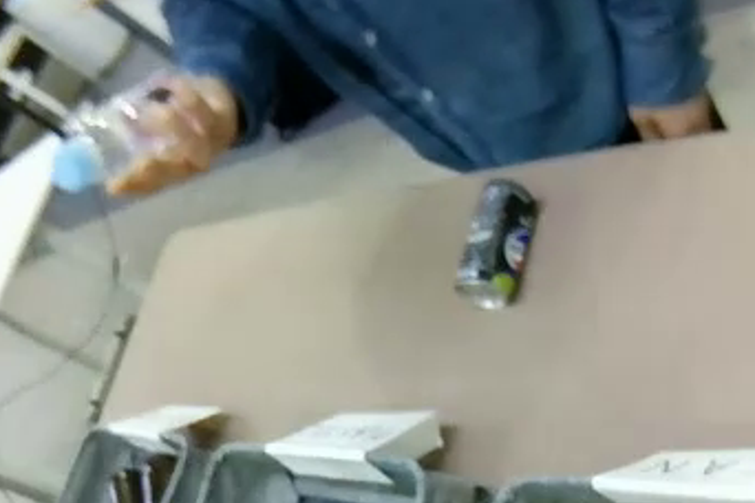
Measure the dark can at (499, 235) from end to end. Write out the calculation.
Actual span ≈ 12.3 cm
Edges: (481, 307), (514, 181)
Span in the image = √((514 − 481)² + (307 − 181)²) = 130 px
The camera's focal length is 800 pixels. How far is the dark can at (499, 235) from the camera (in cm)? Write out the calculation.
Depth = focal length × actual span ÷ span in the image = 800 × 12.3 ÷ 130 = 75.7 cm
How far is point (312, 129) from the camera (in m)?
2.998
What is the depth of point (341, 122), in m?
2.870
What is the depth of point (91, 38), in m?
4.691
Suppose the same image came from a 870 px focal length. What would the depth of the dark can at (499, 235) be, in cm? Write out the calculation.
Depth = focal length × actual span ÷ span in the image = 870 × 12.3 ÷ 130 = 82.3 cm
